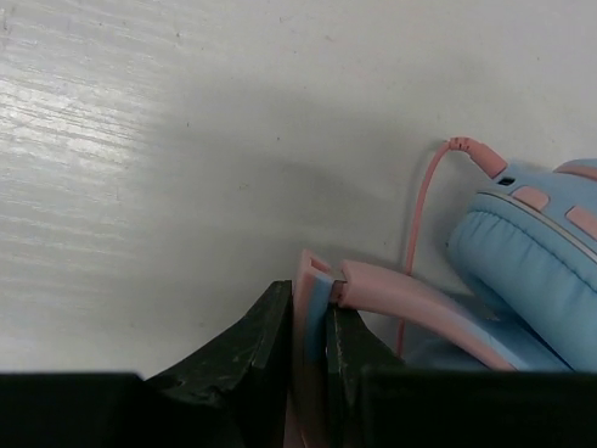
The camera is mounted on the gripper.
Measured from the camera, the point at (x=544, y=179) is 127 millimetres away.
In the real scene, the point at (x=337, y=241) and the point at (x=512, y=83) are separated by 88 millimetres, point to point.
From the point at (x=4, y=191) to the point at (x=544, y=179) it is 154 millimetres.
